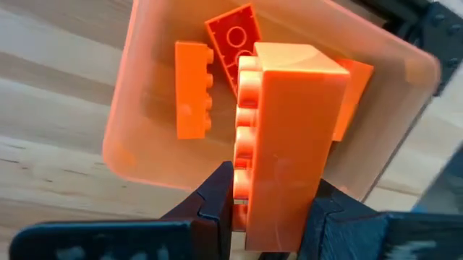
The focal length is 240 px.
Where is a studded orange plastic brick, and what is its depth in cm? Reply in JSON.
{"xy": [193, 53], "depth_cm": 14.7}
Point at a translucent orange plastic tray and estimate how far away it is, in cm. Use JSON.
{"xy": [401, 75], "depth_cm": 17.5}
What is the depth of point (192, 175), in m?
0.223
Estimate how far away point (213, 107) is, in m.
0.196
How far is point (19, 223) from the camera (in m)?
0.203
